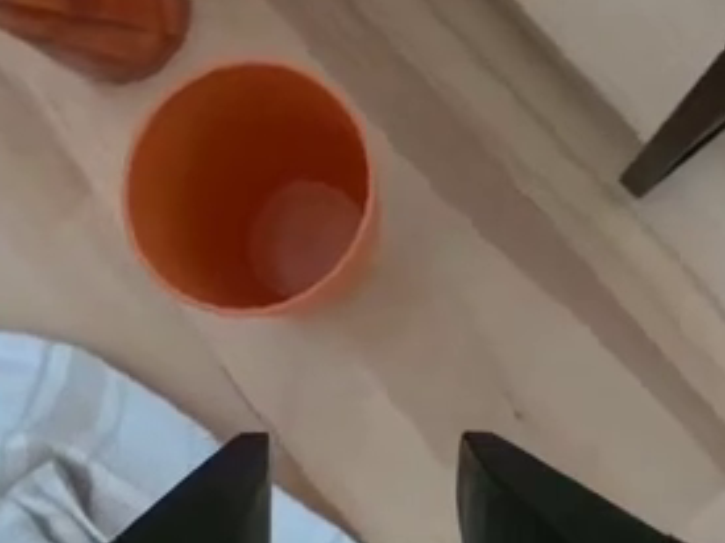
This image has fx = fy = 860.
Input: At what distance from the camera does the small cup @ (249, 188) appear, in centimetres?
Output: 34.0 cm.
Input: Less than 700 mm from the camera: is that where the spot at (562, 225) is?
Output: Yes.
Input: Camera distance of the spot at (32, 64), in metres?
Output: 0.386 m.
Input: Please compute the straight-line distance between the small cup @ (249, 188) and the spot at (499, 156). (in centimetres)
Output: 10.1 cm.
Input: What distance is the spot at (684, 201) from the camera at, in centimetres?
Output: 34.3 cm.
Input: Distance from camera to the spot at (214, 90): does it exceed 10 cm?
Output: Yes.
